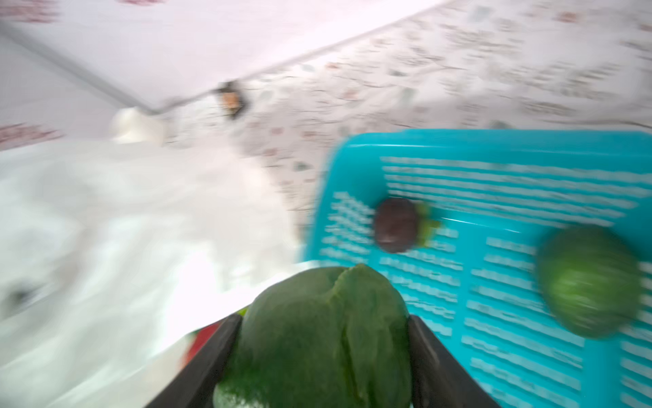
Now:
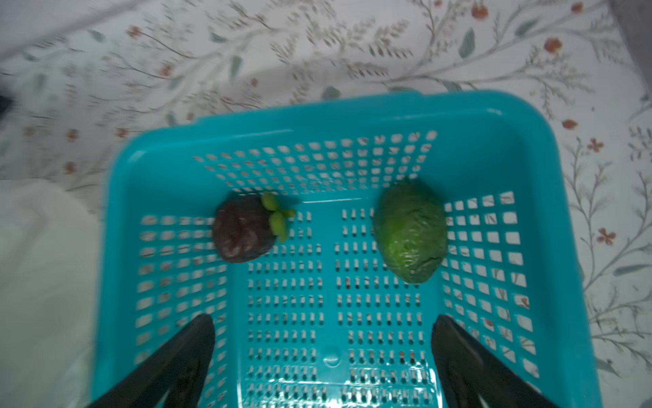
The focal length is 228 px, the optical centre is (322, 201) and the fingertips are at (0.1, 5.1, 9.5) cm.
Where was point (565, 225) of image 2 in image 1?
out of view
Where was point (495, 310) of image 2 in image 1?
out of view
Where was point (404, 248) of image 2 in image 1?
[580, 290]
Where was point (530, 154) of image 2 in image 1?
out of view
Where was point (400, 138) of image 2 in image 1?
[609, 176]
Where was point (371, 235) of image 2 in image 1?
[517, 270]
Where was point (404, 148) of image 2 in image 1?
[609, 188]
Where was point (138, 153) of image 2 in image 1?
[353, 145]
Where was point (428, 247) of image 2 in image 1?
[614, 299]
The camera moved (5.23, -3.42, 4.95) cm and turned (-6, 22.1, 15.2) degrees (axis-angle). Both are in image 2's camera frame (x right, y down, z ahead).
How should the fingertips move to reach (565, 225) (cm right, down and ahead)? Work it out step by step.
Match in image 1: out of view, so can't triangulate
Estimated depth ≈ 10.7 cm
Right of the camera = (x − centre x) × depth / focal length = (565 − 322) × 10.7 / 228 = 11.4 cm
Down from the camera = (y − centre y) × depth / focal length = (225 − 201) × 10.7 / 228 = 1.1 cm
From the fingertips = (right, down, depth) − fingertips = (11.4, 1.1, 10.7) − (0.1, 5.1, 9.5) = (11.3, -4.0, 1.2) cm
Between the fingers? no
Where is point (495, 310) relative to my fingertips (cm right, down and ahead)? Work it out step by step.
Match in image 1: out of view, so can't triangulate
Estimated depth ≈ 15.0 cm
Right of the camera ≈ 11.4 cm
Down from the camera ≈ 6.7 cm
From the fingertips = (right, down, depth) − fingertips = (11.4, 6.7, 15.0) − (0.1, 5.1, 9.5) = (11.3, 1.6, 5.5) cm
Between the fingers? no
